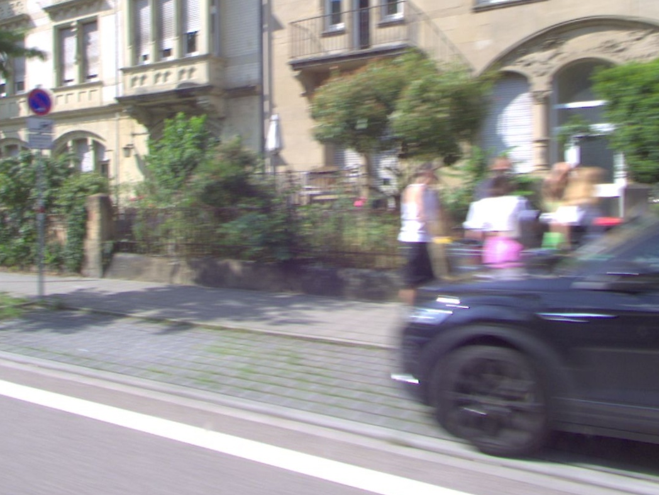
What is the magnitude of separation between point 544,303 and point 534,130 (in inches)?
432

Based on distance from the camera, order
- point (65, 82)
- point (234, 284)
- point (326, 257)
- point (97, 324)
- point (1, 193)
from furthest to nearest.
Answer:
point (65, 82) > point (1, 193) > point (234, 284) > point (326, 257) > point (97, 324)

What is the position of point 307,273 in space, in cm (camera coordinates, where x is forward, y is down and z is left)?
(960, 38, 36)

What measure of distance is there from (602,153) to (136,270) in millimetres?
9789

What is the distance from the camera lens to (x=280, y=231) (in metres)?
11.1

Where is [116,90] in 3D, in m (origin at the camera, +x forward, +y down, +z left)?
(19.60, -4.92, 6.99)

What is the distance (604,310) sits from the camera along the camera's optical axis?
352 cm

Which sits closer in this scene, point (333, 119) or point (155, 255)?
point (333, 119)

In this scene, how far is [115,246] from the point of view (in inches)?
469

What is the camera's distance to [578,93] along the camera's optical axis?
1333cm

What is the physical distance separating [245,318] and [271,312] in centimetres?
46

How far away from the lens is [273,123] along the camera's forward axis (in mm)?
16730

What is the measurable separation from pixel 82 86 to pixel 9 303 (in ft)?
44.0

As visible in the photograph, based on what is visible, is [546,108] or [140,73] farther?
[140,73]

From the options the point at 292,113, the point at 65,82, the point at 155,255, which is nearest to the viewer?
the point at 155,255

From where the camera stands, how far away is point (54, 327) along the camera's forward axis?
7.55m

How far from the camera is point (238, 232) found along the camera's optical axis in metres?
10.5

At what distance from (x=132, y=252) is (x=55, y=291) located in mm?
2089

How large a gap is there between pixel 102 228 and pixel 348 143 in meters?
5.23

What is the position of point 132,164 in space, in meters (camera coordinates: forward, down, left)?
(19.28, -2.53, 6.29)

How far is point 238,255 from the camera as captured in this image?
10.7 meters

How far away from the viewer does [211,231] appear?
35.9 ft
